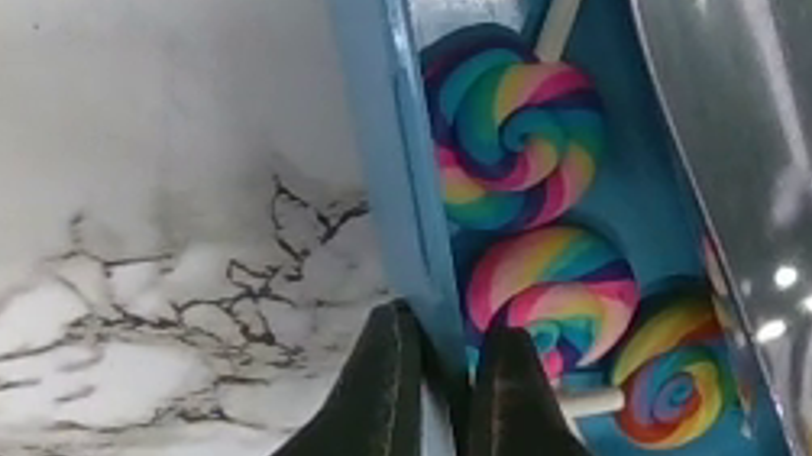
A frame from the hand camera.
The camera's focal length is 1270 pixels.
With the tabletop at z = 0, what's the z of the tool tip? Approximately 29 millimeters
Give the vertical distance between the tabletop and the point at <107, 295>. Approximately 0 millimeters
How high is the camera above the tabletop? Approximately 144 millimeters
